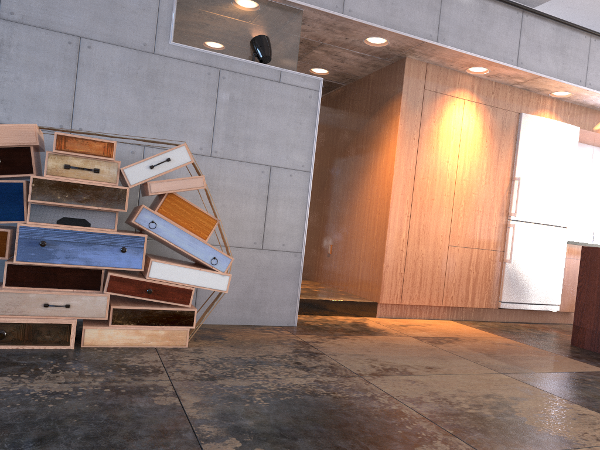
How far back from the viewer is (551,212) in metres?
6.19

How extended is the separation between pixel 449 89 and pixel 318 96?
1.84 meters

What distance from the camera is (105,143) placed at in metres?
3.07

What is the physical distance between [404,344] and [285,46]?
268 centimetres

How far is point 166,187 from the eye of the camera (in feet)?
10.6

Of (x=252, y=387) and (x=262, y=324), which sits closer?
(x=252, y=387)

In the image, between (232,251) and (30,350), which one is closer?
(30,350)

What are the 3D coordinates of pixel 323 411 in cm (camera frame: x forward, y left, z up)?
(243, -1, -82)

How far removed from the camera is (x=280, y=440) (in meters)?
2.04

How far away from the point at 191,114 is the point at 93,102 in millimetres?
694

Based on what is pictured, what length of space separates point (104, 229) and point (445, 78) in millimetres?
3926

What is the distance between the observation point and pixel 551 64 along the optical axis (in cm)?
550

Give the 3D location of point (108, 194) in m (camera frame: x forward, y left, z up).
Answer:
(3.09, 1.27, 0.25)

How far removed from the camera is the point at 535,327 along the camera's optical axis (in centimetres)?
592

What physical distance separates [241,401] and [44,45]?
2.85 metres

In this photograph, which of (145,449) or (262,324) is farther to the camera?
(262,324)

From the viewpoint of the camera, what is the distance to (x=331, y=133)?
685 cm

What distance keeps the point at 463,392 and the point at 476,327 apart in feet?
8.53

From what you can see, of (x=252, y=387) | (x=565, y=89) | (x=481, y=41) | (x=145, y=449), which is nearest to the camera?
(x=145, y=449)

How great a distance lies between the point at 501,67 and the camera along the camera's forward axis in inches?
211

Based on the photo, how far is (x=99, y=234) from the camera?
3.12 metres

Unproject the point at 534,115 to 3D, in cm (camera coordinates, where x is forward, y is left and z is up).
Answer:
(602, -247, 140)

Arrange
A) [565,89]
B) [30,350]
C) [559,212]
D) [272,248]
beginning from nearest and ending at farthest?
[30,350]
[272,248]
[565,89]
[559,212]
